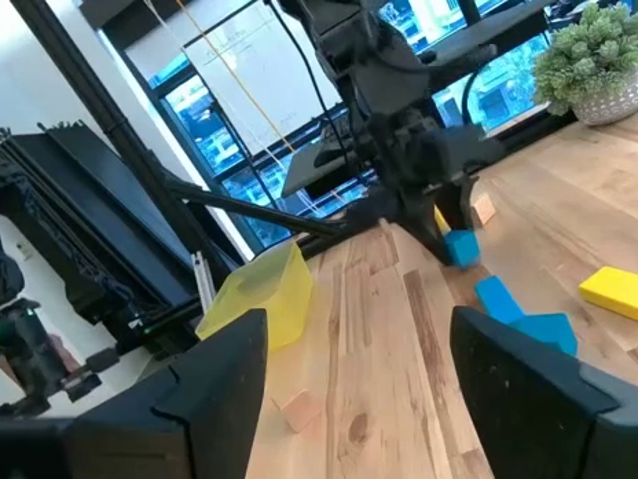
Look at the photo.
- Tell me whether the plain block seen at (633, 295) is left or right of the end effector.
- right
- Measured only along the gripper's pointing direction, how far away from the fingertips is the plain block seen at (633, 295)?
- 182 mm
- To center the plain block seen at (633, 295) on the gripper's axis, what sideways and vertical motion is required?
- 205 mm to the right, 82 mm down
